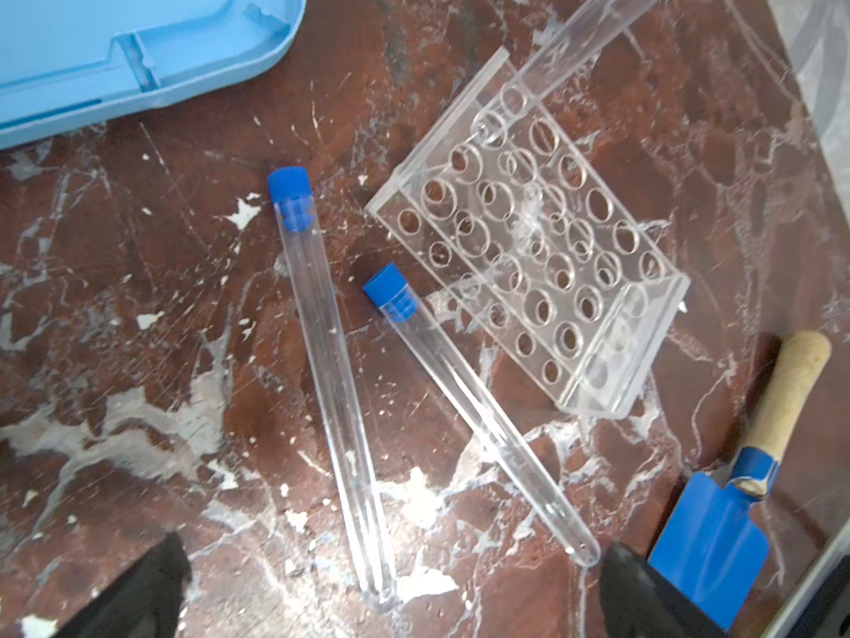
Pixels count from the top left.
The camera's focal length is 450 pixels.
Considering only the image's vertical axis, the way the test tube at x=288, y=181 lies from the blue lid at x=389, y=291 is up.
Sideways direction for the test tube to reach alignment with the gripper, in image terms: right.
